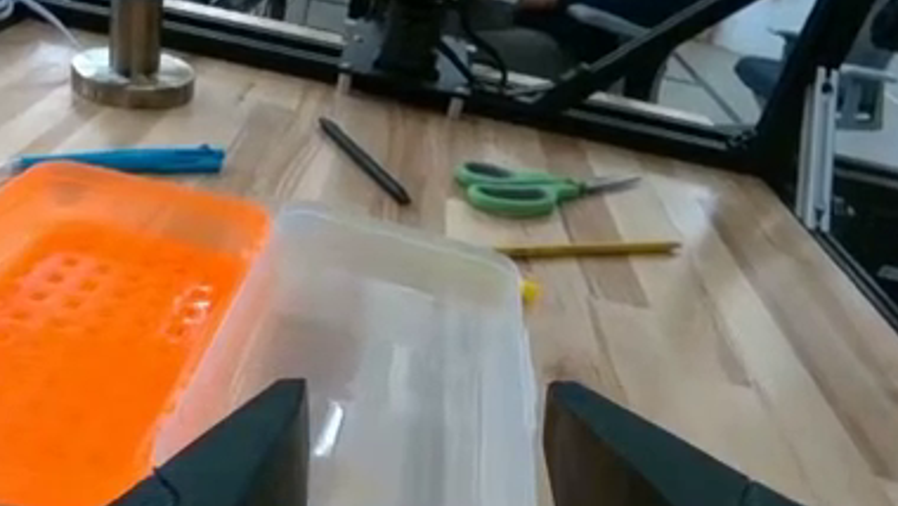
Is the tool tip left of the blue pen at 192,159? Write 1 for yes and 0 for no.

0

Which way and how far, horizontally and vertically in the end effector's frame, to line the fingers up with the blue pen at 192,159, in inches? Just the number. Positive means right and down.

[-5.1, 1.5]

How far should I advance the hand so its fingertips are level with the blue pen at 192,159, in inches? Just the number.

16.4

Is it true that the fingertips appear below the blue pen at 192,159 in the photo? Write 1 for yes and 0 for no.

1

